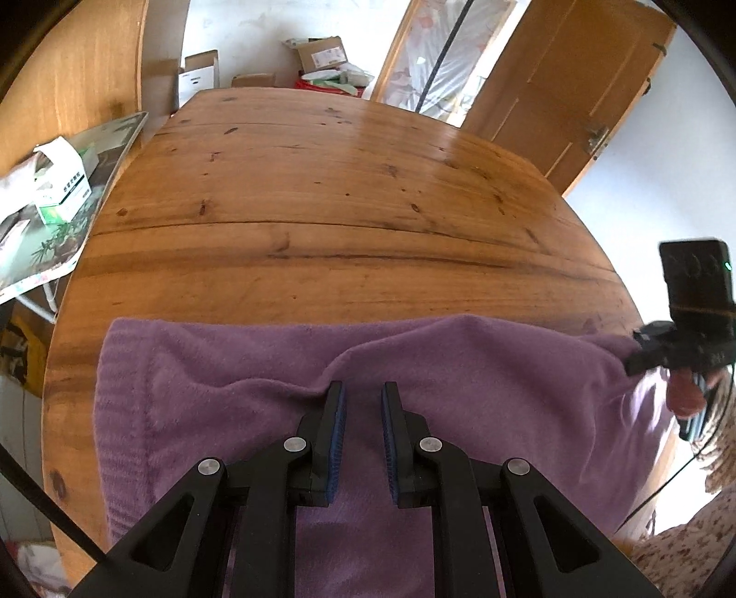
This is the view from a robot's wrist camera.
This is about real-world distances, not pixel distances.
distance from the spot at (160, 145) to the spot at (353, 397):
12.5 in
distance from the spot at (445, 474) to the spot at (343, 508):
2.4 in
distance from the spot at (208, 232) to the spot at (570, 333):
12.8 in
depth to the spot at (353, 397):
4.8 in
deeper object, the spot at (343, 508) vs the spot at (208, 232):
The spot at (208, 232)
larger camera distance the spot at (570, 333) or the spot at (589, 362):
The spot at (570, 333)
